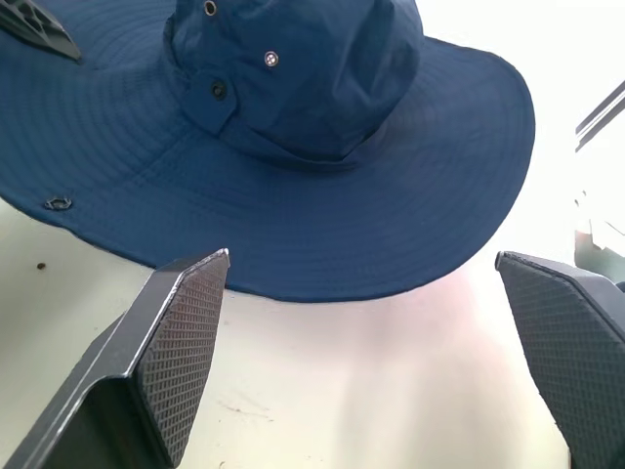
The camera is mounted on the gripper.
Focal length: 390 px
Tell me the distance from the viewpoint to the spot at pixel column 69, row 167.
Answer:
Maybe 0.15 meters.
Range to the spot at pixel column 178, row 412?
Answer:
Approximately 0.07 meters.
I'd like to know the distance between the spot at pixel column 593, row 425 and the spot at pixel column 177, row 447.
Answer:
About 0.07 meters.
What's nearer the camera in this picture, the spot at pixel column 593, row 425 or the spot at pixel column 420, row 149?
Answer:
The spot at pixel column 593, row 425 is in front.
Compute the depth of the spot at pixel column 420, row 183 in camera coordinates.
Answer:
Around 0.19 meters.
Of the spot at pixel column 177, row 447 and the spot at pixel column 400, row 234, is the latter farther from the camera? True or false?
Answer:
true
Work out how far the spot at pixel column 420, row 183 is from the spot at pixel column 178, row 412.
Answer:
I get 0.15 meters.
